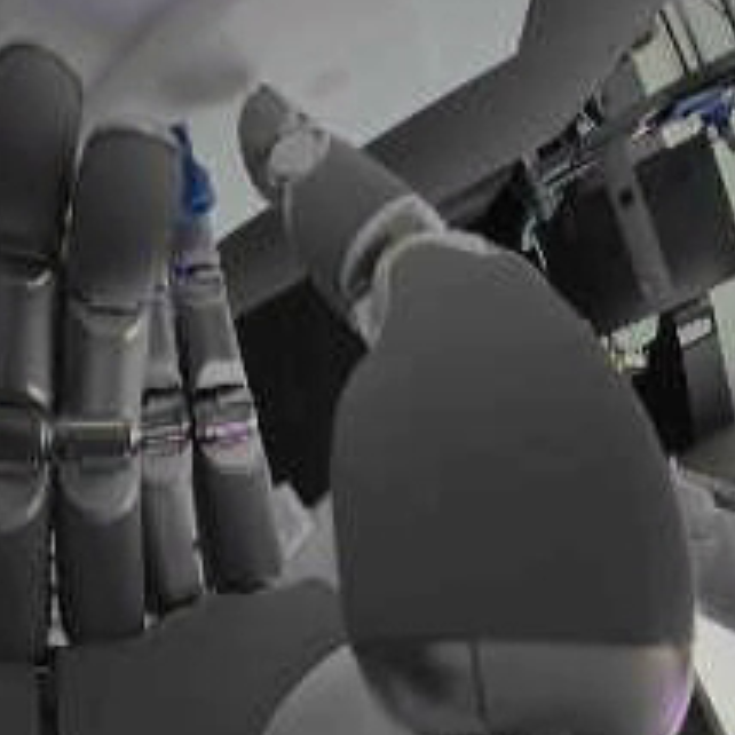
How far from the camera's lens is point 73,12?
0.06 m

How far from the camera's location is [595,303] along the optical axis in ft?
3.97

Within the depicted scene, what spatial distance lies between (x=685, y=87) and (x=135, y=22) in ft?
3.81

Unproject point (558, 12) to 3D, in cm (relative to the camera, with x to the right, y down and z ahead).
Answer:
(9.7, -13.3, 18.8)

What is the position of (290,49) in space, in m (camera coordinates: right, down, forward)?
(-0.019, -0.068, 0.110)

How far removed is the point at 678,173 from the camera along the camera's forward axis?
3.132 feet

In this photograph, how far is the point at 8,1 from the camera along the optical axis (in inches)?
1.98

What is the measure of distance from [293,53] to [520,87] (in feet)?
0.74

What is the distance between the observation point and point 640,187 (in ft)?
3.30

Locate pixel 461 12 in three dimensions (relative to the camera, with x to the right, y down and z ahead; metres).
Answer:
(0.036, -0.097, 0.141)

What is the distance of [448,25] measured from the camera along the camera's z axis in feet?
0.48

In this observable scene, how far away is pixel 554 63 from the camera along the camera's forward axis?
26.4 centimetres

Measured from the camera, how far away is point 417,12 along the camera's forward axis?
12.8 centimetres

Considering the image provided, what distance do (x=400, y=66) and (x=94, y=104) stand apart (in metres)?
0.11

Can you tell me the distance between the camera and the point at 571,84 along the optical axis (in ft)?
1.10
